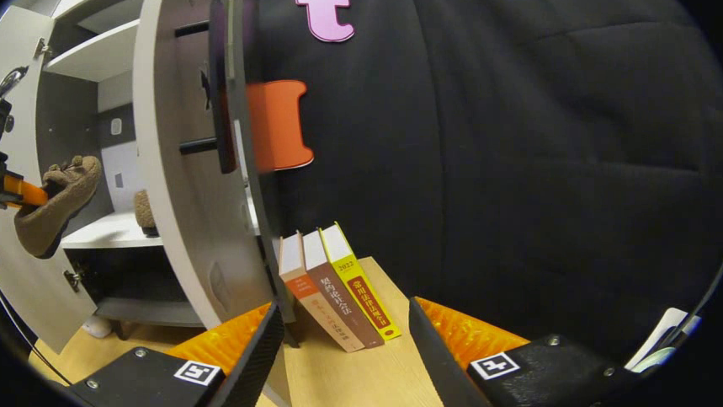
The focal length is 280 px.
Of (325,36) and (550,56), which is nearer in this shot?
(550,56)

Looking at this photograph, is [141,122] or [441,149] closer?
[141,122]

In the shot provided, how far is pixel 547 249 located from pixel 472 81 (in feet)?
2.37

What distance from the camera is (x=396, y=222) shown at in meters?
1.06

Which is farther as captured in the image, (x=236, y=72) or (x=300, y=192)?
(x=300, y=192)

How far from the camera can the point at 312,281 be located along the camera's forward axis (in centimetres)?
43.4

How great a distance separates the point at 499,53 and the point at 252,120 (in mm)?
846

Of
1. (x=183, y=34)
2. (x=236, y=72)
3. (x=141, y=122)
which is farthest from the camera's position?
(x=236, y=72)

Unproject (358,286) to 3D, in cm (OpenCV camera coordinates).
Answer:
(-0.4, 17.0, 46.8)

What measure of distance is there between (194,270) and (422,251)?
106.3 cm

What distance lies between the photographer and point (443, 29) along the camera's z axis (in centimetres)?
85.9

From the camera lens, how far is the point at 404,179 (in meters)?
1.02

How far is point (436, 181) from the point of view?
1060 mm

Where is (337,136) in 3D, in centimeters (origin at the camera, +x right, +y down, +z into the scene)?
(-8.1, -26.4, 91.3)

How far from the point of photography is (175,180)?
0.477 ft

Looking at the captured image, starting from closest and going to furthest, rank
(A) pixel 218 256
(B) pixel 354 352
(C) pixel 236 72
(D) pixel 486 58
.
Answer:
(A) pixel 218 256, (C) pixel 236 72, (B) pixel 354 352, (D) pixel 486 58

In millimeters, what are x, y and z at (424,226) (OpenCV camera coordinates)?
(263, 110, 1095)

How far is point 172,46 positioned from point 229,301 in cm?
24.4

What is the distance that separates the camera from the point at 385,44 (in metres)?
0.87

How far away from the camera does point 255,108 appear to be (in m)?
0.44

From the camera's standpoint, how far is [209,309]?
0.16 meters

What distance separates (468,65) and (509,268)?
2.854 ft

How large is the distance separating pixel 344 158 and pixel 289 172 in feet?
0.67
